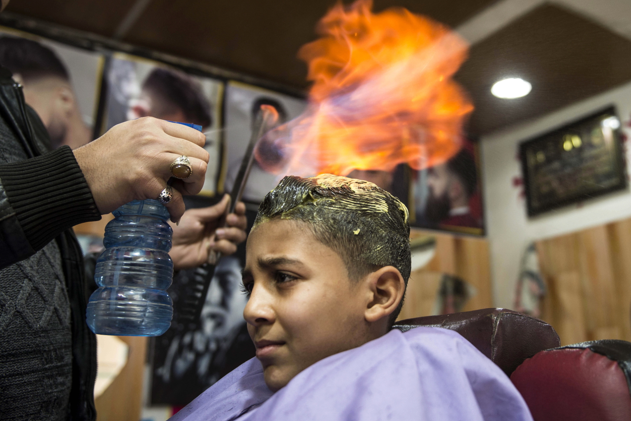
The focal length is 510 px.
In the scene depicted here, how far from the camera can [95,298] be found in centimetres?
126

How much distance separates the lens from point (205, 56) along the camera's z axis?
381 cm

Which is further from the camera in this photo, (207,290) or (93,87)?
(93,87)

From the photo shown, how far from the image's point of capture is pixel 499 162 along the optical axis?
470cm

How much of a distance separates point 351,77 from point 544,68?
4.60ft

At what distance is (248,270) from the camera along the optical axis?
121cm

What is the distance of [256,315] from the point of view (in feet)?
3.65

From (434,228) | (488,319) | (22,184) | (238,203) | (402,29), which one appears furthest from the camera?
(434,228)

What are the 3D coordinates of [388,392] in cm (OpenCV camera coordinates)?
(13, 32, 89)

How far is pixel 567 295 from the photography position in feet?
13.1

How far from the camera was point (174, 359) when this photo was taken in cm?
334

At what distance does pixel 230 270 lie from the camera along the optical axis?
359 cm

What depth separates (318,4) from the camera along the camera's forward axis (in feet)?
10.5

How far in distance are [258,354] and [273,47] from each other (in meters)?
2.97

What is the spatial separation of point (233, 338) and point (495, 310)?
2.66 m

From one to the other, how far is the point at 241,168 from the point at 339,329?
25.2 inches

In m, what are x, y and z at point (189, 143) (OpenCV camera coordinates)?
(-0.26, -0.14, 1.04)

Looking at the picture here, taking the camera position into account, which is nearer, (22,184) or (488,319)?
(22,184)

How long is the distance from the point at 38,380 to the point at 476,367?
1.00 meters

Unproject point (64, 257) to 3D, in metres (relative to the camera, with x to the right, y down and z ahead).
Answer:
(-0.68, 0.13, 1.39)

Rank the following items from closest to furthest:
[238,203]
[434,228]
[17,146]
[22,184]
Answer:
[22,184] → [17,146] → [238,203] → [434,228]

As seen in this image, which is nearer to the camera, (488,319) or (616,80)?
(488,319)

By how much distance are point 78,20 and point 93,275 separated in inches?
98.1
